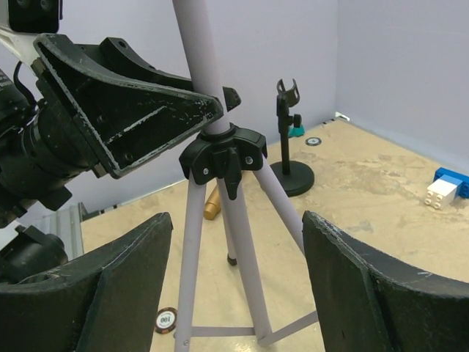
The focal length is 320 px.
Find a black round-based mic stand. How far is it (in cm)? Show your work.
Position in the image: (292, 171)
Edge pixels: (277, 84), (297, 195)
Span in pixels = √((297 − 277)² + (195 − 84)²) = 113 px
Physical span ≈ 21.9 cm
Distance from the camera = focal length × physical span ÷ span in pixels = 320 × 21.9 ÷ 113 = 62.0 cm
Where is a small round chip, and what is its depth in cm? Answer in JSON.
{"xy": [168, 313], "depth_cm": 45.9}
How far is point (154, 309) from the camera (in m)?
0.122
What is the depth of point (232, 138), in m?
0.221
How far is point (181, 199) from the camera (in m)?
0.691
